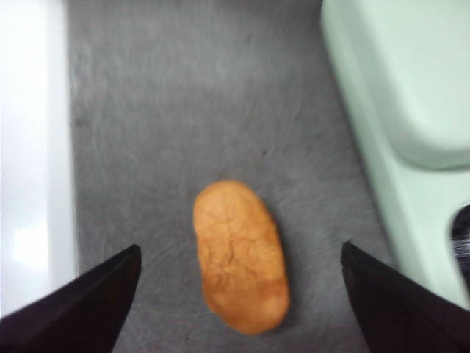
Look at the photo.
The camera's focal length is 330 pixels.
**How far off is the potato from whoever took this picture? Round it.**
19 centimetres

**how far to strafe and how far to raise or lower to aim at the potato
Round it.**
0 centimetres to the left and 5 centimetres down

